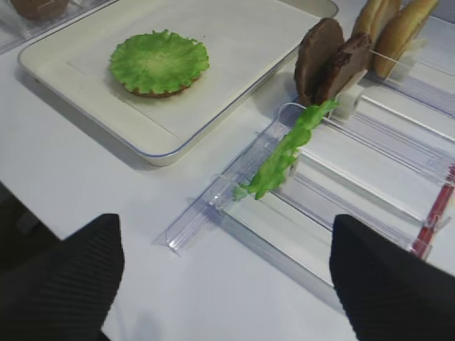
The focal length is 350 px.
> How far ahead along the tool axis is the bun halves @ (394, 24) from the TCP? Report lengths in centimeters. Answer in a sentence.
Projected onto the approach axis, the distance from the fingertips to the bun halves @ (394, 24) comes to 29.6 centimeters.
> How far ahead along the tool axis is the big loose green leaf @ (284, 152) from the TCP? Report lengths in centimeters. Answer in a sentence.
Projected onto the approach axis, the distance from the fingertips to the big loose green leaf @ (284, 152) comes to 13.1 centimeters.
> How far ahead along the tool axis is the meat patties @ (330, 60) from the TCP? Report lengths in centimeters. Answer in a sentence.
Projected onto the approach axis, the distance from the fingertips to the meat patties @ (330, 60) comes to 23.5 centimeters.
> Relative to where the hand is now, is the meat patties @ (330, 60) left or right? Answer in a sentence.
The meat patties @ (330, 60) lies to the gripper's right.
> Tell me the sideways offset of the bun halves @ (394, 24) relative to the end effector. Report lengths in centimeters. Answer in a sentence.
Relative to the jaws, the side-to-side position of the bun halves @ (394, 24) is 17.9 centimeters right.
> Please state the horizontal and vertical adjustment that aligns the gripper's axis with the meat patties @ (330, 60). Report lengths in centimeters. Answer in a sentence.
In the gripper's frame, pointing the fingers straight at the meat patties @ (330, 60) calls for a shift of 9.7 centimeters right and 3.5 centimeters up.
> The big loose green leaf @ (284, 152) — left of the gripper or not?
No.
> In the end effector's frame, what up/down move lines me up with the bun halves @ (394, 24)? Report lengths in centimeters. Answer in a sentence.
In the tool frame, the vertical correction needed to align with the bun halves @ (394, 24) is 6.5 centimeters up.
